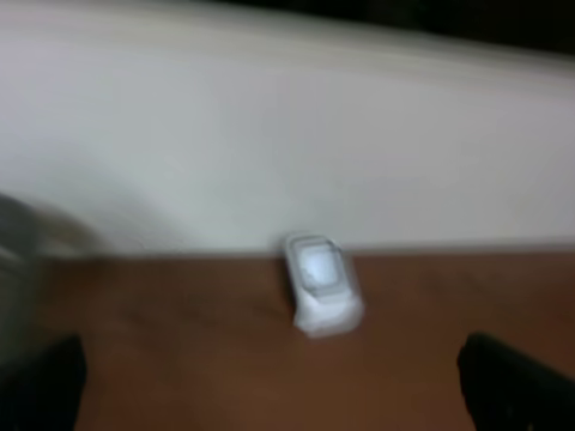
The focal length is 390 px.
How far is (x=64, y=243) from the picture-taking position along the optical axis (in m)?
0.540

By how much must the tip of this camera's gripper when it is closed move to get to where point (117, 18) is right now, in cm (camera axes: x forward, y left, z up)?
(25.8, 15.2, 21.8)

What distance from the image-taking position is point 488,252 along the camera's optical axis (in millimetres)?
834

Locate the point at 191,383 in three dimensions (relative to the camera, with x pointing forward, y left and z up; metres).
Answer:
(0.509, 0.129, -0.224)

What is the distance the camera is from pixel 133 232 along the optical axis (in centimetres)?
55.7

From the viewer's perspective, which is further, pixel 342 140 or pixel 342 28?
pixel 342 140

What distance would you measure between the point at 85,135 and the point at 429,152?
1.513 ft

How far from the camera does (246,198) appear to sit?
558 millimetres

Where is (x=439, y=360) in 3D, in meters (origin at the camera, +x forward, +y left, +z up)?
(0.624, -0.239, -0.230)

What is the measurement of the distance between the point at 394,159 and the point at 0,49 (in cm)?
48.4

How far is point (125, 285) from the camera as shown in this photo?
22.94 inches

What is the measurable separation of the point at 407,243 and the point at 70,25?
2.107ft

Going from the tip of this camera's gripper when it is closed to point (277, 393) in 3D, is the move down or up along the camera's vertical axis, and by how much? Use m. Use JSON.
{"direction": "down", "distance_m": 0.209}

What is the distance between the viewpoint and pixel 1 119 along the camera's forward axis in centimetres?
38.8

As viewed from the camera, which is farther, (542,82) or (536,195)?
(536,195)

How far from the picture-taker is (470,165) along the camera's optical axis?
0.626 metres

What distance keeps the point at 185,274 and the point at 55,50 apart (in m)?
0.370

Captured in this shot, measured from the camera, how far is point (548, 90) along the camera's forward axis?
0.547 m

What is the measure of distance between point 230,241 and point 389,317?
0.295 meters

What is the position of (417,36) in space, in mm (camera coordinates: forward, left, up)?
(480, -158, 218)

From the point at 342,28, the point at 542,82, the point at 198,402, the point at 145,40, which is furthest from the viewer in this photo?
the point at 542,82

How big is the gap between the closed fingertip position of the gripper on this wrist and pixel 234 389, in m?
0.472

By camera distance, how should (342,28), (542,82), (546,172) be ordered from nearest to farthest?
(342,28) < (542,82) < (546,172)

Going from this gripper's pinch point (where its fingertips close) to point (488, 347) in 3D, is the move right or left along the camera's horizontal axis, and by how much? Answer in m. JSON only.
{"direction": "right", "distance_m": 0.048}

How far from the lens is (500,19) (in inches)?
20.32

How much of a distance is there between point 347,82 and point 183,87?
0.620 feet

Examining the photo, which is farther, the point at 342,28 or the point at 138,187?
the point at 138,187
